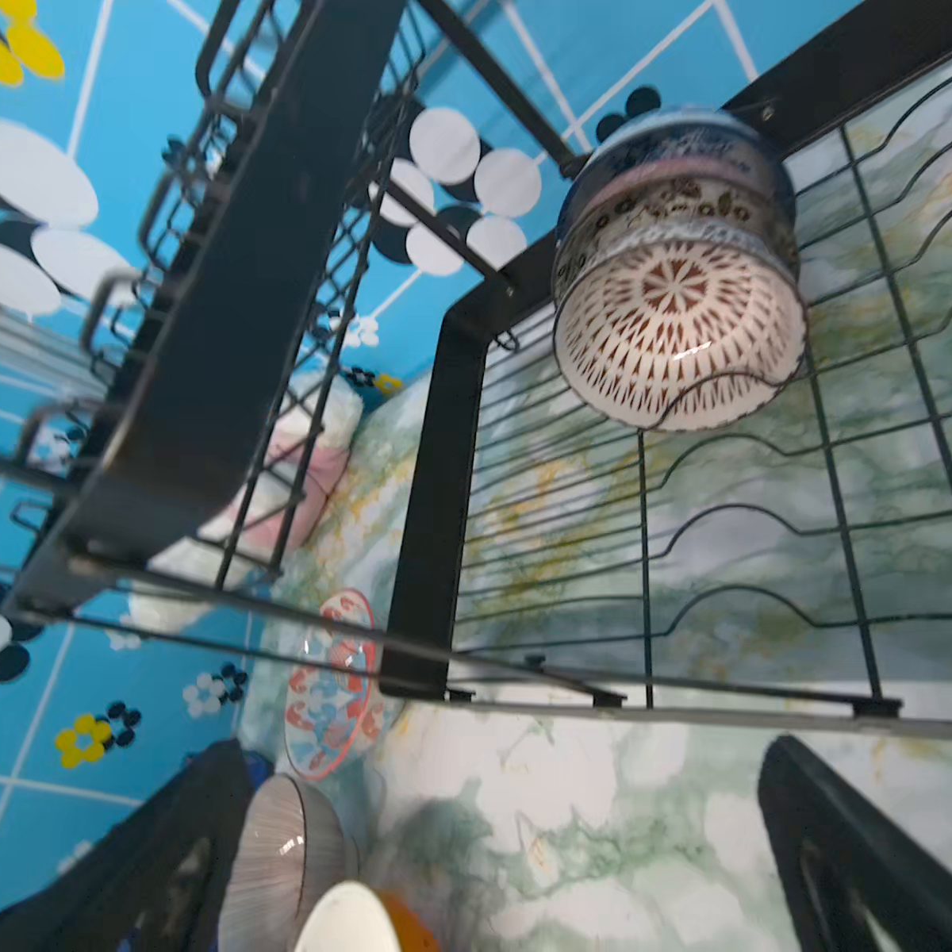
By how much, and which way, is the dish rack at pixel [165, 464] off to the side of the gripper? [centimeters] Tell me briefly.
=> Looks like 5.0 cm left.
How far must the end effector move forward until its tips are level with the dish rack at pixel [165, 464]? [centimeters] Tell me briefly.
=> Approximately 0.9 cm.
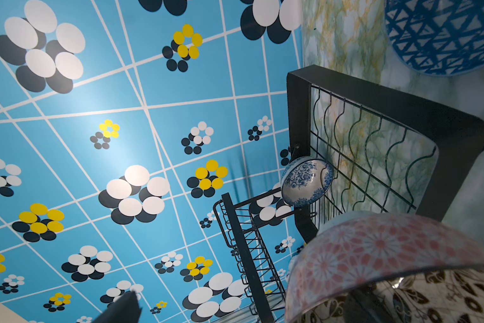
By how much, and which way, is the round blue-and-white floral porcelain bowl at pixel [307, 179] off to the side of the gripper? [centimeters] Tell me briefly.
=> Looks like 15.6 cm right.
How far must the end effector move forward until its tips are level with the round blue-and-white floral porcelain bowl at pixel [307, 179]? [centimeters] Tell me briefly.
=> Approximately 36.5 cm.
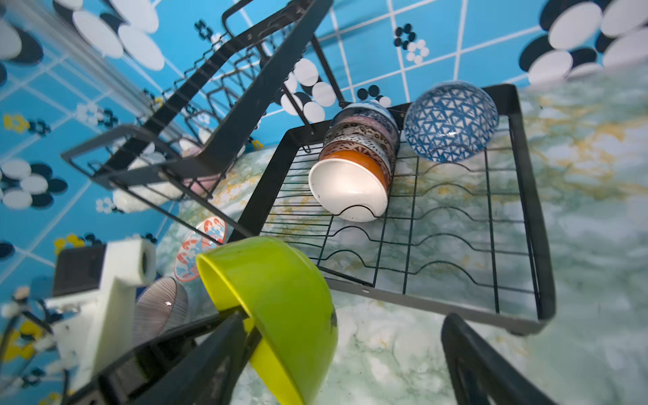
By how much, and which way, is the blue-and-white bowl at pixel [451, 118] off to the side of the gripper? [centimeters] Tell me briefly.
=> Looks like 16.4 cm right.
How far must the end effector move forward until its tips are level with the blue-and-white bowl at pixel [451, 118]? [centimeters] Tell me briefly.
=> Approximately 28.3 cm.
